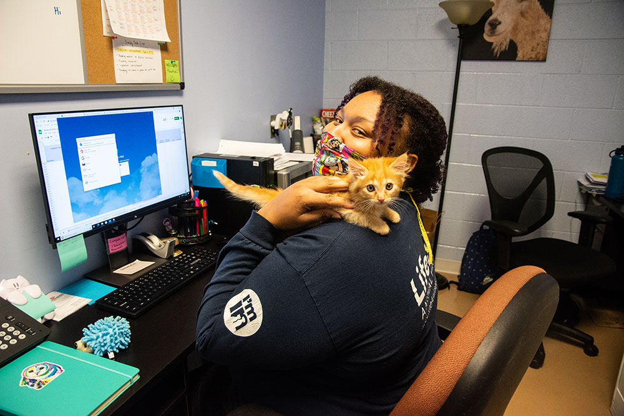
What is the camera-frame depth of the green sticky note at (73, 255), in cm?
120.6
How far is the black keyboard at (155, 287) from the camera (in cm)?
124.9
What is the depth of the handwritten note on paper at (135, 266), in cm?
142.4
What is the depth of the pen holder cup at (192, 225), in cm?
165.2
